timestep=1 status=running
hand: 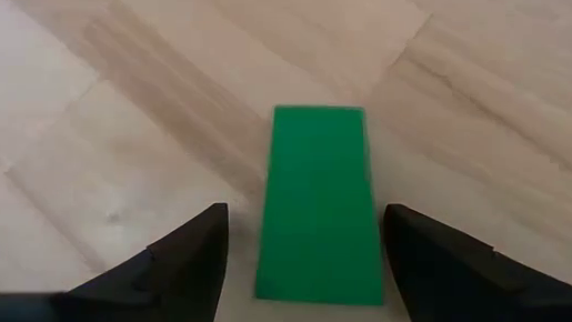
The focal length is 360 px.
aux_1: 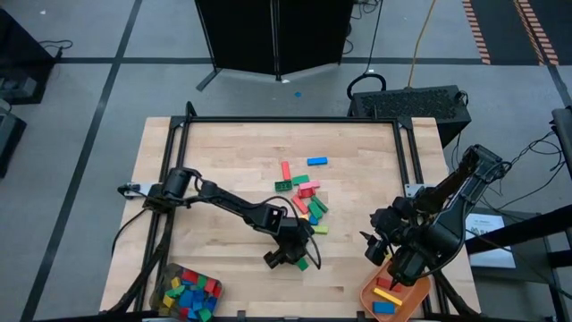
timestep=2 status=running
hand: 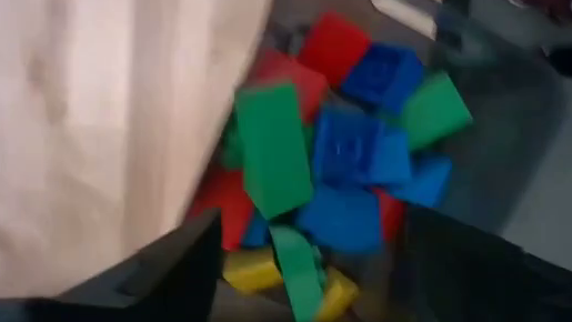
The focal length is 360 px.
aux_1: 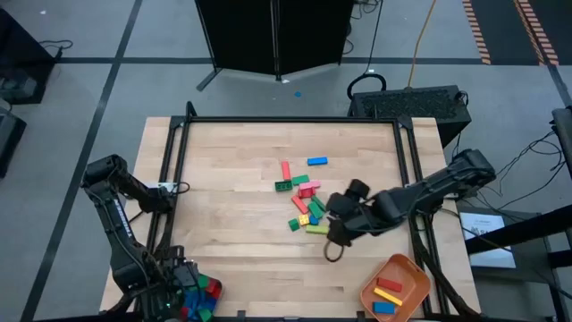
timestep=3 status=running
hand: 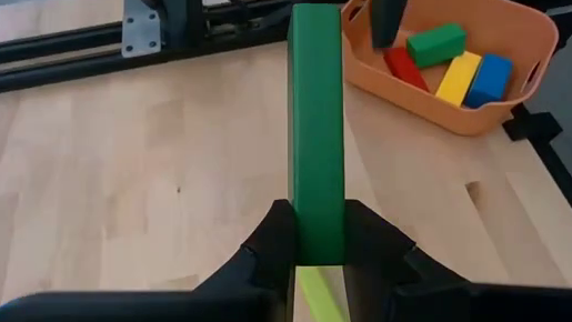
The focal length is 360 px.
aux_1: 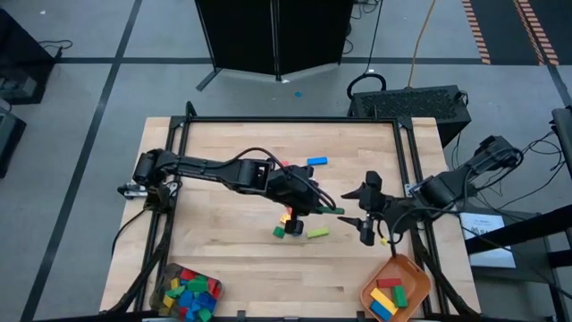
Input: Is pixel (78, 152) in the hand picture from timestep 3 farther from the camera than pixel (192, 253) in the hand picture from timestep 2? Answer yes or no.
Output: Yes
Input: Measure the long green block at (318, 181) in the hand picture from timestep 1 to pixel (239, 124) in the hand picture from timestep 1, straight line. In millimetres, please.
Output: 34 millimetres
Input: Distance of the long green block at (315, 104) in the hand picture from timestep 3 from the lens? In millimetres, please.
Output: 104 millimetres
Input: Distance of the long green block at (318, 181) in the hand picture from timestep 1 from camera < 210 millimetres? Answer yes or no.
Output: Yes
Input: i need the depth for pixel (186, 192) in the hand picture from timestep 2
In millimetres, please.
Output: 235 millimetres
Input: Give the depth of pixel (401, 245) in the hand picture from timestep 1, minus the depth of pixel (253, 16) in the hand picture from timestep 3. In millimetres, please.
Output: -402 millimetres
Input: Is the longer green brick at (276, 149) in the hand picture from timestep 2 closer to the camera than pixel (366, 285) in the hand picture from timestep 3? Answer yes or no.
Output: No
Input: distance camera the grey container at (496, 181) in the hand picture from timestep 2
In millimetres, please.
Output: 182 millimetres
